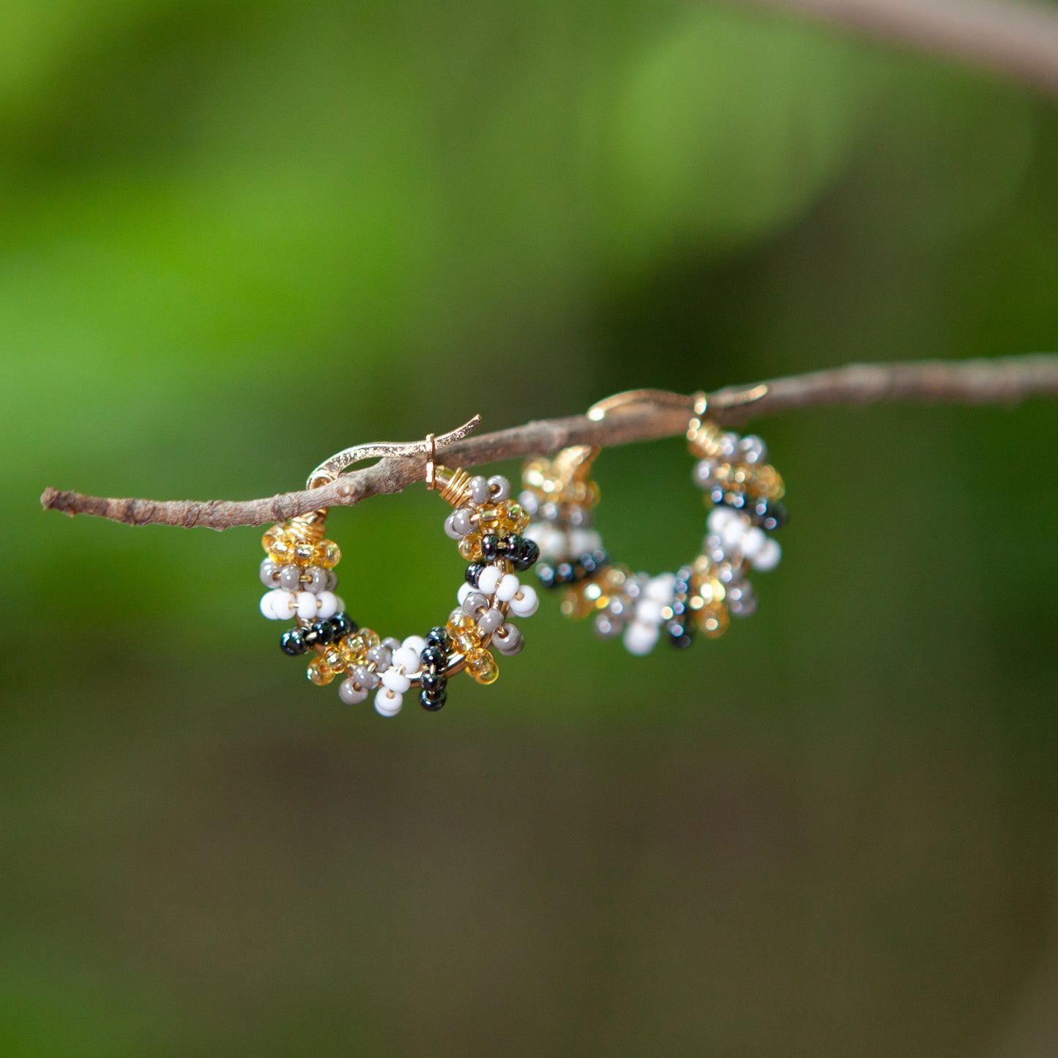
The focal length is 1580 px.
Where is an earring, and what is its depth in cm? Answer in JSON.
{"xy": [413, 654], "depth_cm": 14.0}
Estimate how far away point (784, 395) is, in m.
0.15
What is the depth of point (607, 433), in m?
0.15
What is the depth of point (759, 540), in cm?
16.2
